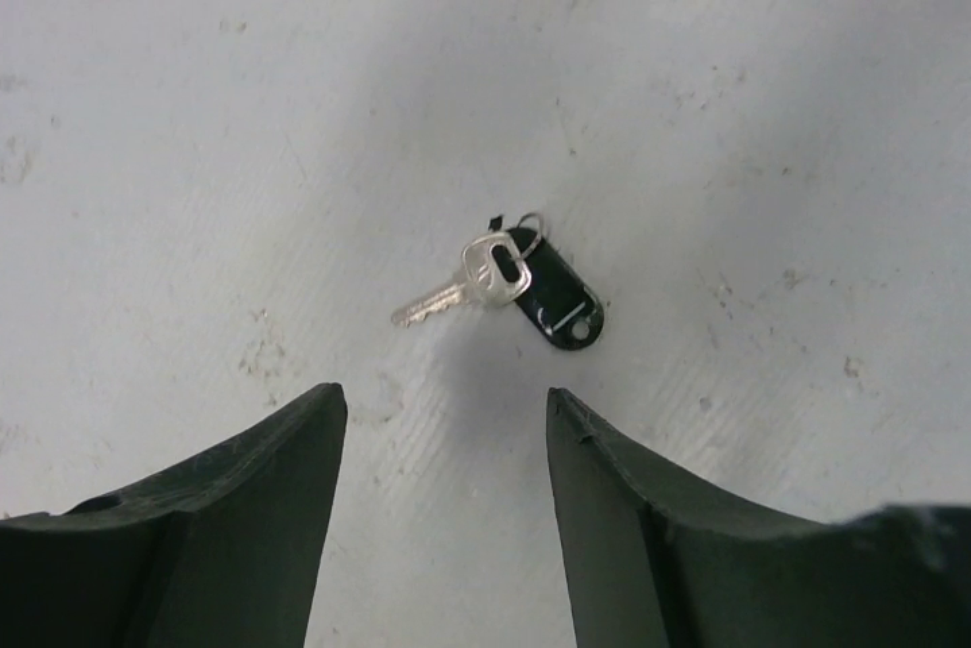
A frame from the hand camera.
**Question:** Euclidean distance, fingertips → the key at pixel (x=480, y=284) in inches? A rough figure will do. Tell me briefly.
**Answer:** I estimate 3 in.

